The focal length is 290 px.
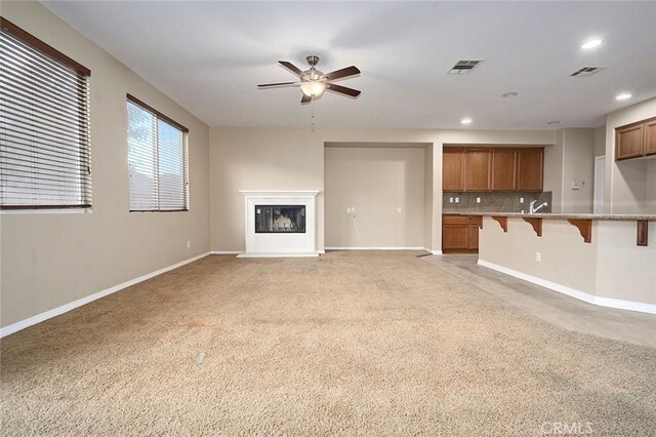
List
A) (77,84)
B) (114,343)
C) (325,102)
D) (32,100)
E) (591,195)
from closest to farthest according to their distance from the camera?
(114,343) < (32,100) < (77,84) < (325,102) < (591,195)

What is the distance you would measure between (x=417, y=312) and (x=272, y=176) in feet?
15.2

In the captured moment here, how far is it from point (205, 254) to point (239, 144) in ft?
8.28

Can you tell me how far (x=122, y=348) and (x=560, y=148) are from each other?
827cm

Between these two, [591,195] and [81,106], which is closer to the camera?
[81,106]

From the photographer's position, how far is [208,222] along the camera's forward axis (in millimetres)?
6383

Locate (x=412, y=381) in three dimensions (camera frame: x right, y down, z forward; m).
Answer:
(0.48, 0.92, 1.64)

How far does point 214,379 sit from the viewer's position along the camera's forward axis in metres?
1.66

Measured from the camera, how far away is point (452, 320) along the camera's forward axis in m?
2.54

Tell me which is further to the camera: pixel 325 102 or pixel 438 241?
pixel 438 241

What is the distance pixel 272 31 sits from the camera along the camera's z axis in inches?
115

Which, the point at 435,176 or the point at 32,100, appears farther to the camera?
the point at 435,176

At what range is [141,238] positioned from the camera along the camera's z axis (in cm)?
399

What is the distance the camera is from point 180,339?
7.11 ft

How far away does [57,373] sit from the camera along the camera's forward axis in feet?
5.60

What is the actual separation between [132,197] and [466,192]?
21.9ft

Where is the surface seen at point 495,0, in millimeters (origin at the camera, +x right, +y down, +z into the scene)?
(1444, -1877, 2490)

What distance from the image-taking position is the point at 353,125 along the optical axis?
20.5 ft

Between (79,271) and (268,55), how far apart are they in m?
3.07

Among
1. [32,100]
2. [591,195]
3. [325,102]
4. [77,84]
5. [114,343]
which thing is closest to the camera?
[114,343]

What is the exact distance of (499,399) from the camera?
149 centimetres

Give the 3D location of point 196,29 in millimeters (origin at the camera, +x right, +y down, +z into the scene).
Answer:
(-1320, -1895, 2896)

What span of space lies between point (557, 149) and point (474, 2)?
5.56m
